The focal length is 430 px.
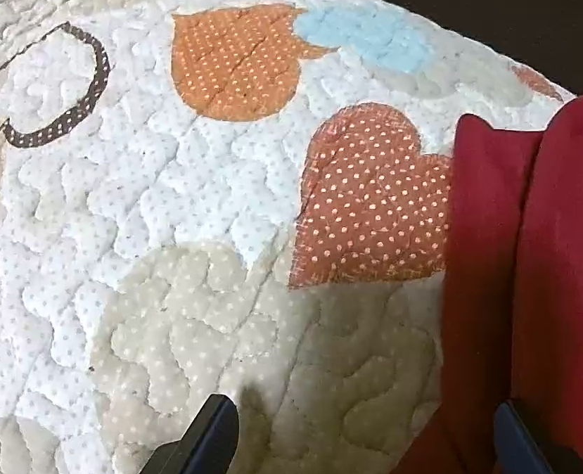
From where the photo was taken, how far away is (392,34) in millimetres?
251

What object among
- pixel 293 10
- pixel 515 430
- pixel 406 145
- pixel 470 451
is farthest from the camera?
pixel 293 10

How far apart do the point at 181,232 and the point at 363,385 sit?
3.45 inches

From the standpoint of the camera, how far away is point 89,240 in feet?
0.519

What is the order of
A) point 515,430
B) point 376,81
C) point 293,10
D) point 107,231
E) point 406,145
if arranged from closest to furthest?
point 515,430 < point 107,231 < point 406,145 < point 376,81 < point 293,10

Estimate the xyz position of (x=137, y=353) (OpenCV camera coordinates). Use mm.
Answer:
(-54, 38, 138)

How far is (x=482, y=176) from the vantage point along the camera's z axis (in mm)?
162

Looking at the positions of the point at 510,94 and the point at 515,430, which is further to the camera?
the point at 510,94

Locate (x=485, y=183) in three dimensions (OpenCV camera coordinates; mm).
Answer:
(76, -23, 160)

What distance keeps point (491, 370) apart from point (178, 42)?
22.2 centimetres

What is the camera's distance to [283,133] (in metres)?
0.190

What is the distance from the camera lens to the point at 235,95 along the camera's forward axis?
0.203 meters

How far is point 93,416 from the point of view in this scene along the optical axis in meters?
0.125

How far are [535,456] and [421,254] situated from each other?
102 millimetres

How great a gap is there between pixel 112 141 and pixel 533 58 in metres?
0.291

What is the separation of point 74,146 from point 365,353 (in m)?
0.156

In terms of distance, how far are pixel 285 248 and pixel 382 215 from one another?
1.67 inches

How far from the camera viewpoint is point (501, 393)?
0.384 feet

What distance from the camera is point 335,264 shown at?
0.161 meters

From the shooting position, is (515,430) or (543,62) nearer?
(515,430)

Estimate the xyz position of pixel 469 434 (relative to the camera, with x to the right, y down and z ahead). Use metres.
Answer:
(0.052, 0.059, 0.112)

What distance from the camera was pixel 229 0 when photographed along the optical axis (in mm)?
254

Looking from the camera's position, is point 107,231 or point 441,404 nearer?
point 441,404
